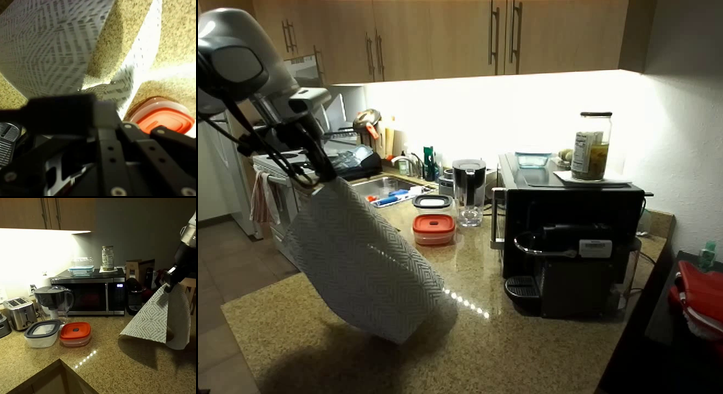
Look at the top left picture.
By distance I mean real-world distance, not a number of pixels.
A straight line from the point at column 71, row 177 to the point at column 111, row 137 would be 3 cm long.
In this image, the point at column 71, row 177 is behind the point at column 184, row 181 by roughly 4 cm.
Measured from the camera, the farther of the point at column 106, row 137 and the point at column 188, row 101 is the point at column 188, row 101.
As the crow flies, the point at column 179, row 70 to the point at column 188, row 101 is 13 cm.
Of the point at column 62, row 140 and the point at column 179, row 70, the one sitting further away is the point at column 179, row 70.
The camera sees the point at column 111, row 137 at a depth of 12 cm.
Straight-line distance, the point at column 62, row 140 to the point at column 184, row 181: 6 cm.
